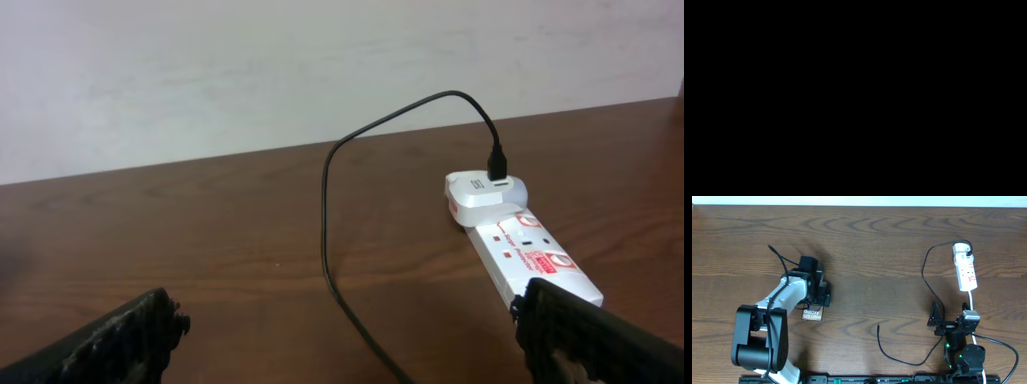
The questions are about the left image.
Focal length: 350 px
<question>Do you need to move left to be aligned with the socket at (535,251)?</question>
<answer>No</answer>
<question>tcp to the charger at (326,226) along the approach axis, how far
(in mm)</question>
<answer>280 millimetres</answer>
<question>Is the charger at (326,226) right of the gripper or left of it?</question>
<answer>Left</answer>
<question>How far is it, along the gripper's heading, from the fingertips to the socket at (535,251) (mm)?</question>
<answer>171 millimetres</answer>
